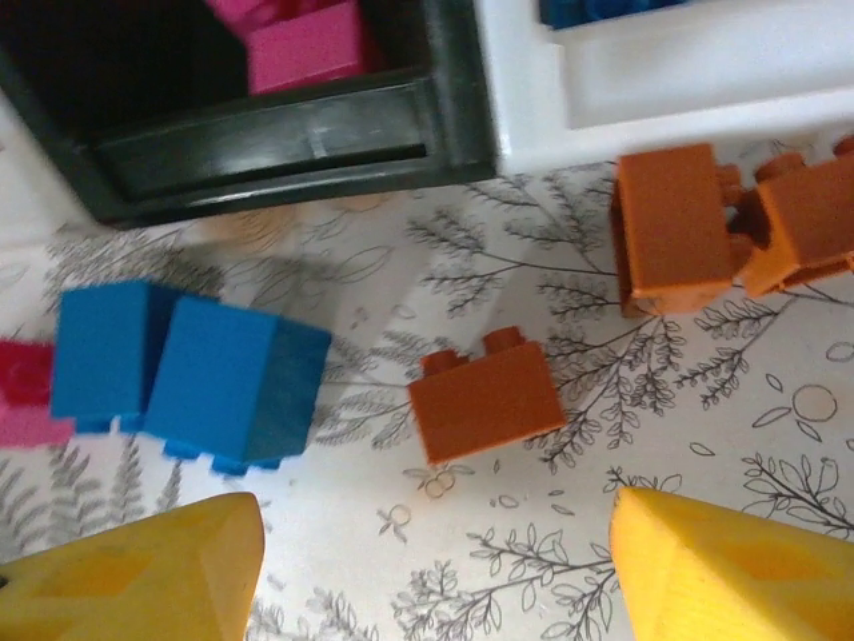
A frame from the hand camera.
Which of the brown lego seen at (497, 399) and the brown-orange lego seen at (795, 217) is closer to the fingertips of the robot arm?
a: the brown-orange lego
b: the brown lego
b

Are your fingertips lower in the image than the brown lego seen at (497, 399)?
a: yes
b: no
a

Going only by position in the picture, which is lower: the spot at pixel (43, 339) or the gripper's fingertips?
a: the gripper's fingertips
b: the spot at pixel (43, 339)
a

